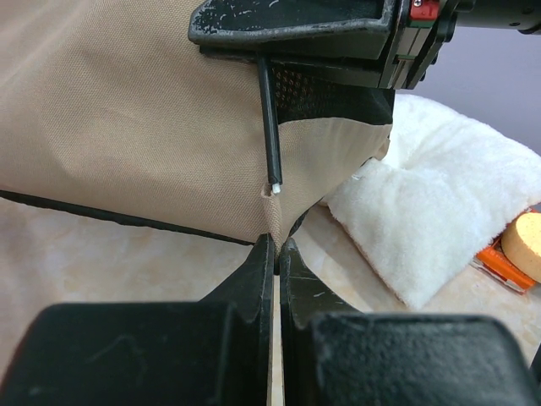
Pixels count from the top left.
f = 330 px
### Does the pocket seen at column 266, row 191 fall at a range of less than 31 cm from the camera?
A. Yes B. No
A.

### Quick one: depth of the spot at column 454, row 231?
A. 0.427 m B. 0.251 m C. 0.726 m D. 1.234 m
A.

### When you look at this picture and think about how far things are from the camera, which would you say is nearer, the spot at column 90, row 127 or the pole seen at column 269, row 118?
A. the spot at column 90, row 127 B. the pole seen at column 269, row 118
B.

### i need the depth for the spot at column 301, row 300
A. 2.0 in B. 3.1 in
B.

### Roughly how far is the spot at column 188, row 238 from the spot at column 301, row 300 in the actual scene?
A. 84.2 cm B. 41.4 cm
B.

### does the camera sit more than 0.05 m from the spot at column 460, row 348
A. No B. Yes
A.

